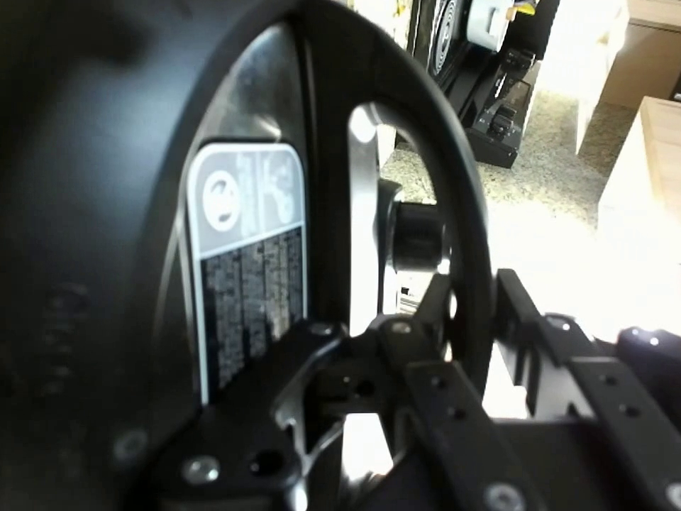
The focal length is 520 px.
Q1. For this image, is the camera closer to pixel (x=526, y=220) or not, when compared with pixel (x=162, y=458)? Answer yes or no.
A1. no

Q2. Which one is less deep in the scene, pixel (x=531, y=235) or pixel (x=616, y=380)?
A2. pixel (x=616, y=380)

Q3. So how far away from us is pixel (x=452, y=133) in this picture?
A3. around 13.0 cm

